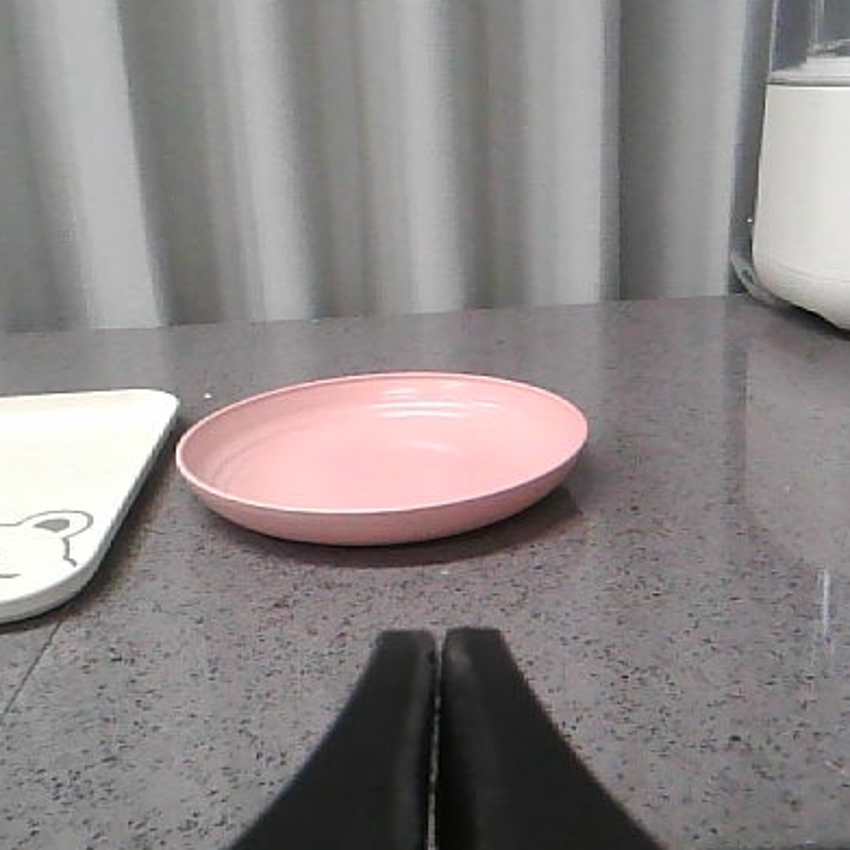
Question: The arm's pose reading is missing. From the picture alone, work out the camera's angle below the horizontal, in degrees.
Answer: 19 degrees.

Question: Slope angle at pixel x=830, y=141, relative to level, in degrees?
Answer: 89 degrees.

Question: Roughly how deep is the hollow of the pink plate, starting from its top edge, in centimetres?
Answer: 2.2 centimetres.

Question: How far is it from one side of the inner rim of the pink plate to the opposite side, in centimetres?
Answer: 18.4 centimetres.

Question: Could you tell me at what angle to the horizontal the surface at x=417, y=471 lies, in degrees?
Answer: 1 degree.

